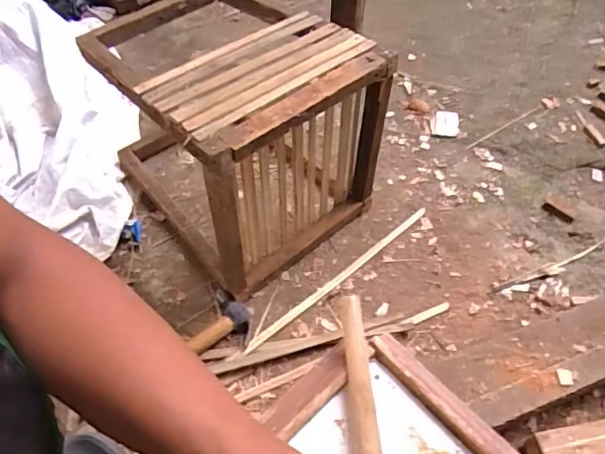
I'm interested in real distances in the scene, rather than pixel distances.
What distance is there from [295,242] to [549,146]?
56.3 centimetres

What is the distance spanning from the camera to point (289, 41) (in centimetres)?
68.4

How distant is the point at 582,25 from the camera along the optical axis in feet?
4.259

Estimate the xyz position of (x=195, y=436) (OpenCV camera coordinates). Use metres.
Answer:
(-0.061, 0.119, 0.294)

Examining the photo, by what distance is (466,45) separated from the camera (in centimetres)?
121.9

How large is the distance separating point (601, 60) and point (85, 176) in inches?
45.41

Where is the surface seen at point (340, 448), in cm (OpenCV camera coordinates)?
(2.7, 15.7, 36.9)

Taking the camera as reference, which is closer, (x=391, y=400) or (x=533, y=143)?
(x=391, y=400)

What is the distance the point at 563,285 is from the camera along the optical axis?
79.8 centimetres

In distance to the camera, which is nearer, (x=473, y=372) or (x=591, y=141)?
(x=473, y=372)

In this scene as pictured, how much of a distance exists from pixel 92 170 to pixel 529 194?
0.761m

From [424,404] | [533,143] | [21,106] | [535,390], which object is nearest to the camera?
[424,404]

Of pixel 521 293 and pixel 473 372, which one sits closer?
pixel 473 372

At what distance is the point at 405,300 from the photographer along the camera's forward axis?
0.783 meters

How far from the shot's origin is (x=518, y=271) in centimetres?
81.6

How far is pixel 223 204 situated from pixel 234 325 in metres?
0.218

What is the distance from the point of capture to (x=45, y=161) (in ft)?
2.757

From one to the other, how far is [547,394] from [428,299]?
0.205 metres

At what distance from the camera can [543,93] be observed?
1.110 meters

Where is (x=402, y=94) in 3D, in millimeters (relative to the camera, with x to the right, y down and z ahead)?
(216, -286, 1104)

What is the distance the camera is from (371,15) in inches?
51.61

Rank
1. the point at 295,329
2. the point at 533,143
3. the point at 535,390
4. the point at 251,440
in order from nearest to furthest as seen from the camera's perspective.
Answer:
the point at 251,440 < the point at 535,390 < the point at 295,329 < the point at 533,143

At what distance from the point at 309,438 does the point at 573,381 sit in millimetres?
432
